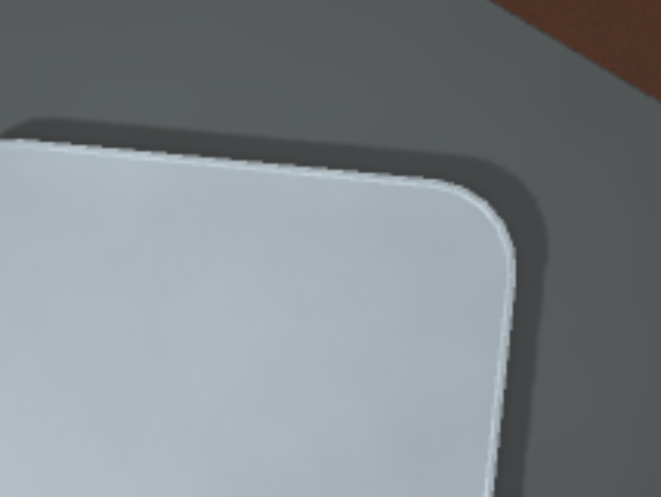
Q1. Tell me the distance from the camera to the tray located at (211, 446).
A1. 31.6 centimeters

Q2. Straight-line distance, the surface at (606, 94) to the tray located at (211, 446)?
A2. 22.6 centimeters

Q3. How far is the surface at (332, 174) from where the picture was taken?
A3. 31.7 centimeters

